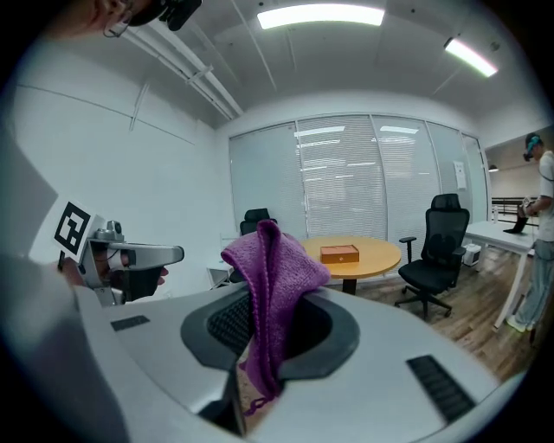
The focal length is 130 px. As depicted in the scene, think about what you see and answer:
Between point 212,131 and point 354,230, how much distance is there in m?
2.780

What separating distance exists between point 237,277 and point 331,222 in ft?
4.451

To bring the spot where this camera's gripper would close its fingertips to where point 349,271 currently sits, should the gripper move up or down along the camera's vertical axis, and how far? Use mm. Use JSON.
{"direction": "down", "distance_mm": 252}

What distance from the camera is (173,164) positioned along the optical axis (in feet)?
4.242

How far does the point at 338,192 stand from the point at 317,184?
0.310m

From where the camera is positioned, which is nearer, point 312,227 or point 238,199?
point 312,227

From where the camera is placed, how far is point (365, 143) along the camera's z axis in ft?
4.821

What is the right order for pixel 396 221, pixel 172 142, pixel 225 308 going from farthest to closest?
pixel 396 221
pixel 172 142
pixel 225 308

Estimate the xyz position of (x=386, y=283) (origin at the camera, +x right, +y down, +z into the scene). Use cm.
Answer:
(159.9, 93.8, 144.8)

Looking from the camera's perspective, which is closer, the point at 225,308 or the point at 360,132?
the point at 225,308

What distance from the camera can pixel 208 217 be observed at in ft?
6.009

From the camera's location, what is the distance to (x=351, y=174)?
156.7 centimetres

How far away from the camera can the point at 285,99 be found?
167.1 cm

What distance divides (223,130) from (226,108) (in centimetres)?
37.6

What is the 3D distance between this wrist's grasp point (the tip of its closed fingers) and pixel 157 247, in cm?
16.2

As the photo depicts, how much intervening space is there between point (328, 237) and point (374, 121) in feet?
6.095

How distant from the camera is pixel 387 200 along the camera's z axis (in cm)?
146.0

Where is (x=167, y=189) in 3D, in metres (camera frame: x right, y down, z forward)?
(-1.243, -0.331, 1.230)

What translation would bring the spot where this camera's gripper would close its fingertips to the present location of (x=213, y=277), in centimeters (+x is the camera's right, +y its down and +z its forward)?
(-91.7, 81.3, 162.4)

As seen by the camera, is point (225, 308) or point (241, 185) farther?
point (241, 185)

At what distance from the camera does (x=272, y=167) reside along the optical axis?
1.835 m

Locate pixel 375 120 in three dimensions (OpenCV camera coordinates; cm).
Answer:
(146.8, -145.5, 138.6)

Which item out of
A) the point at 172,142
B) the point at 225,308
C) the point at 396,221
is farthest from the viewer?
the point at 396,221

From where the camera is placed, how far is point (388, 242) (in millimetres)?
1002

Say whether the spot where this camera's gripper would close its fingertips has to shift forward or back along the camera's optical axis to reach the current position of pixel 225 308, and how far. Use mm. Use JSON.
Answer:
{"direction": "back", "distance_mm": 41}

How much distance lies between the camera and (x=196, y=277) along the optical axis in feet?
4.910

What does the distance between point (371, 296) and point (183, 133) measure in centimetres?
328.7
